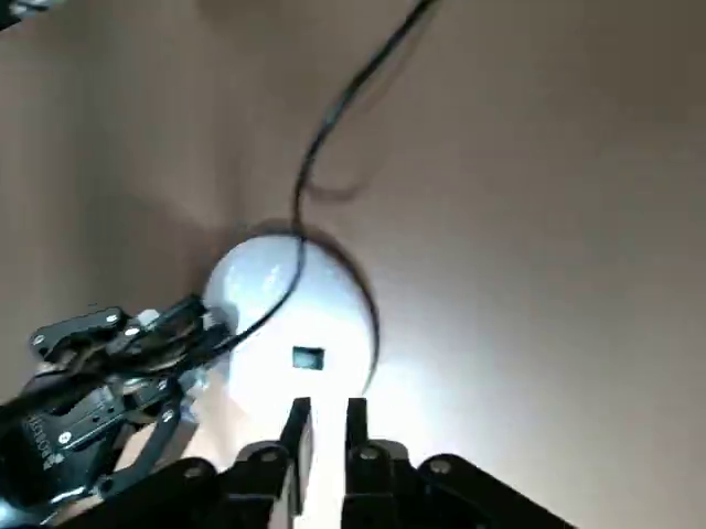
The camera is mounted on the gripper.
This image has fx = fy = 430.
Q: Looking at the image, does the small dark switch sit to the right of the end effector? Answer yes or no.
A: no
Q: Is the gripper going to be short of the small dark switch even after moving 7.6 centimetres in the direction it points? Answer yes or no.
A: yes
